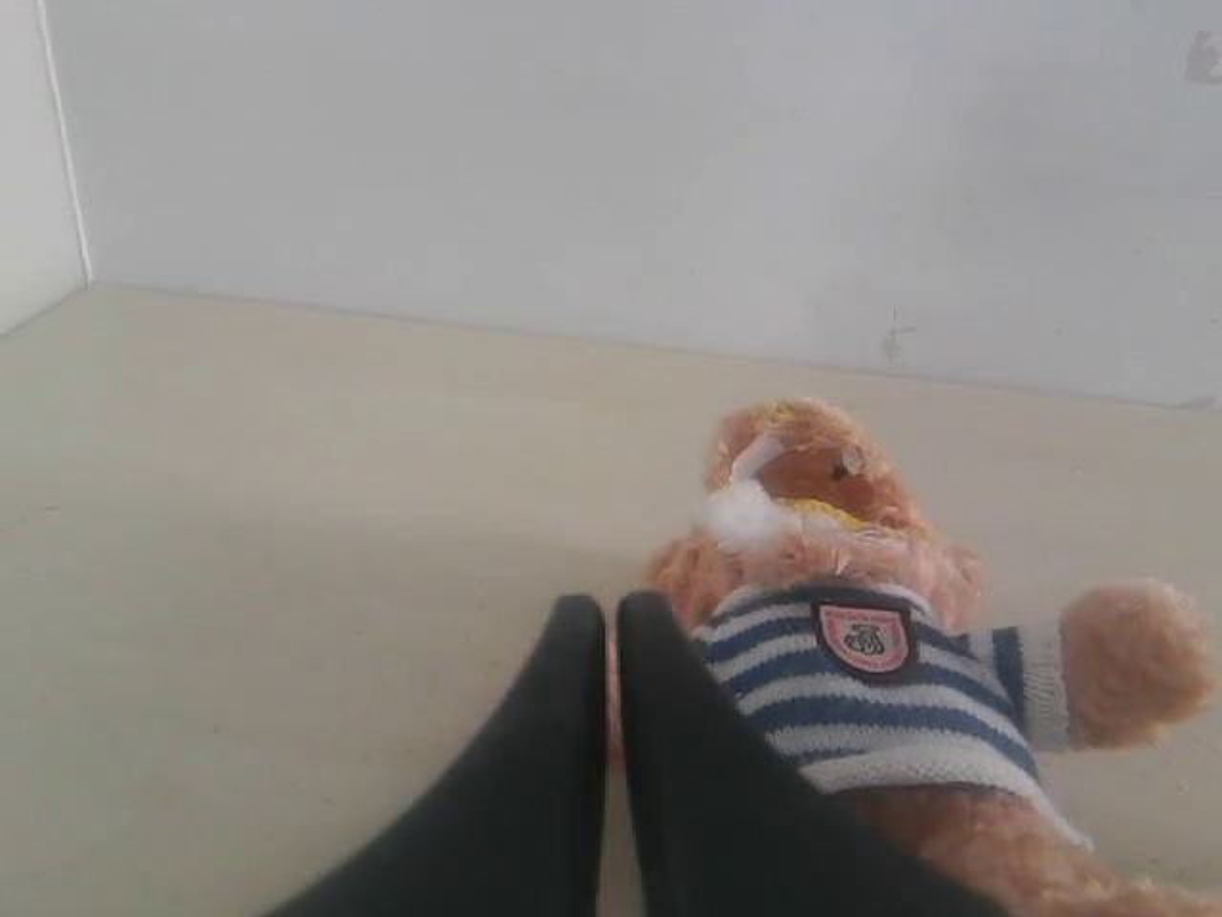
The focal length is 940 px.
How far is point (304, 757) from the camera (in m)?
0.294
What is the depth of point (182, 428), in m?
0.455
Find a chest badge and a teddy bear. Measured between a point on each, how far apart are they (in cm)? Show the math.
Chest badge: pixel (871, 640), depth ≈ 26.7 cm
Teddy bear: pixel (821, 597), depth ≈ 28.8 cm
Difference across the image ≈ 1.2 cm
Depth difference = 28.8 − 26.7 = 2.1 cm
Straight-line distance = √(difference across the image² + depth difference²) = √(1.2² + 2.1²) = 2.4 cm
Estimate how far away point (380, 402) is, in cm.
50.0
